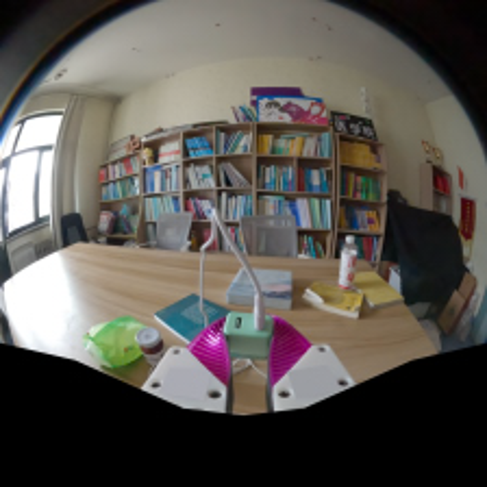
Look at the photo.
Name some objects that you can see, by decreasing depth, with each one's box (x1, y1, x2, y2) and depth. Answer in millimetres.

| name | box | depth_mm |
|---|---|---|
| wooden bookshelf | [98, 150, 146, 246] | 2224 |
| gray mesh chair | [157, 211, 193, 250] | 1961 |
| wooden bookshelf | [141, 122, 335, 259] | 1847 |
| wooden bookshelf | [333, 133, 387, 267] | 1508 |
| gray mesh chair | [239, 215, 298, 257] | 1466 |
| teal book | [226, 267, 294, 309] | 612 |
| plastic bottle | [339, 235, 359, 289] | 586 |
| yellow book | [354, 272, 404, 309] | 562 |
| yellow book | [302, 280, 363, 317] | 555 |
| teal book | [154, 294, 230, 344] | 488 |
| green plastic bag | [83, 315, 146, 367] | 309 |
| plastic bottle | [135, 328, 163, 367] | 308 |

